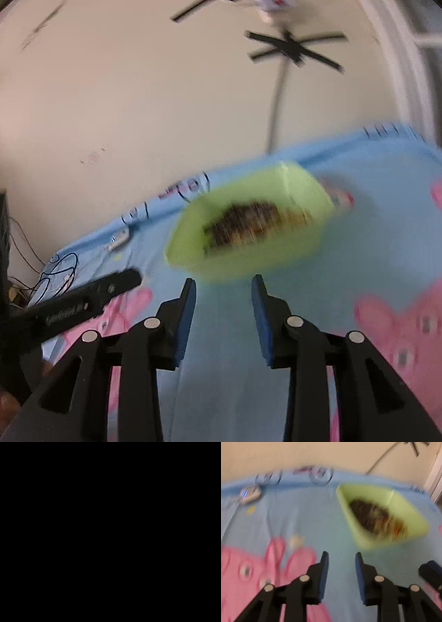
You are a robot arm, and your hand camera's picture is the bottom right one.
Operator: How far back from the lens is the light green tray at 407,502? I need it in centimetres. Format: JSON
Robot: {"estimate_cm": 24.2}
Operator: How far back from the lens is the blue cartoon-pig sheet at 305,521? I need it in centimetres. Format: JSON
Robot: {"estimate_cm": 23.3}
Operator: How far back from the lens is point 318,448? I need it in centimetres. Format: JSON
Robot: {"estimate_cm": 28.5}
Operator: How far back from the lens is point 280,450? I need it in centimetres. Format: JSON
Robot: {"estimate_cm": 26.1}
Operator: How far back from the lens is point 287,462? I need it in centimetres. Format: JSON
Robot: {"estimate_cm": 29.5}
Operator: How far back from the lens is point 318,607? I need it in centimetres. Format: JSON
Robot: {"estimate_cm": 13.4}
